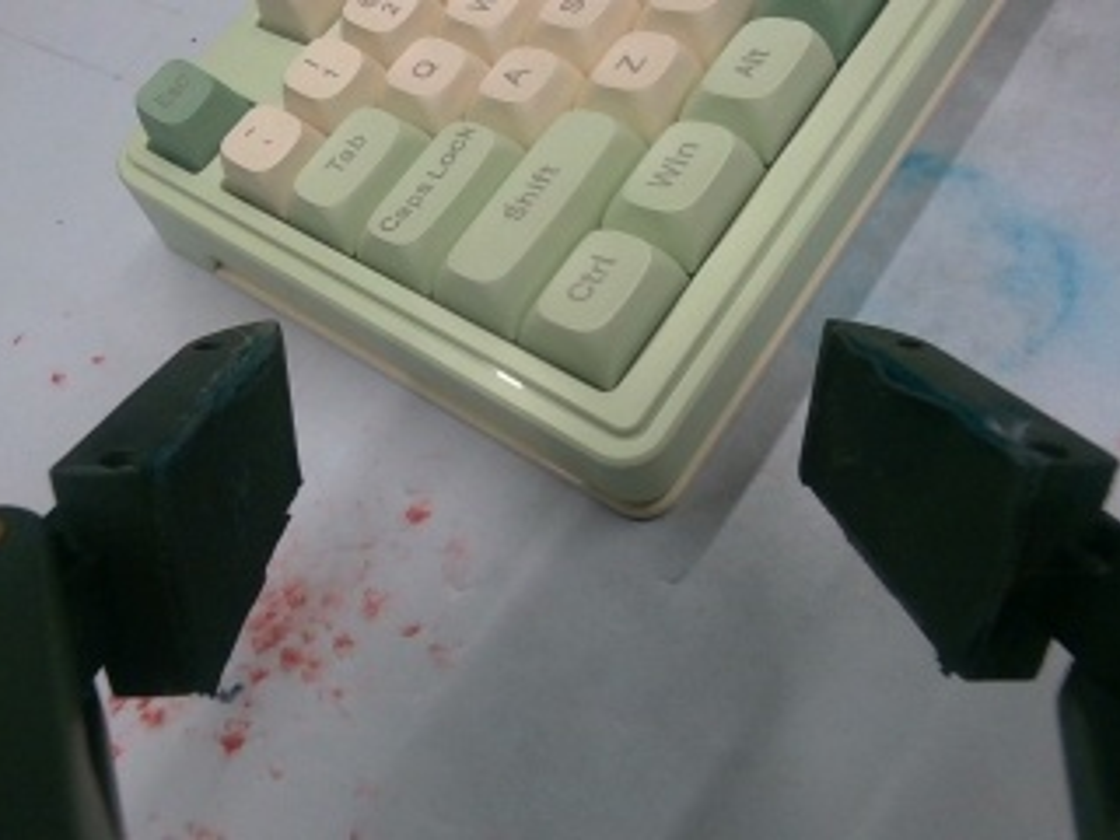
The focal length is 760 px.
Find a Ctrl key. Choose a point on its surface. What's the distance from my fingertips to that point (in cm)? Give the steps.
Where the fingertips would meet: pixel (545, 387), depth ~ 10.8 cm
Ctrl key: pixel (600, 306), depth ~ 11.2 cm
Forward = object depth - fingertip depth = 11.2 - 10.8 = 0.4 cm
Right of the fingertips ~ 0.8 cm
Down from the fingertips ~ -1.2 cm
Distance = sqrt(forward**2 + right**2 + down**2) = sqrt(0.4**2 + 0.8**2 + (-1.2)**2) = 1.5 cm
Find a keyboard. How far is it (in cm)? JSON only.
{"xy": [540, 190], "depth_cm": 12.4}
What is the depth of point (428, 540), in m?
0.137
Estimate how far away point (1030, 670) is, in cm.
7.8
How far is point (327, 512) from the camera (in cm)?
14.6
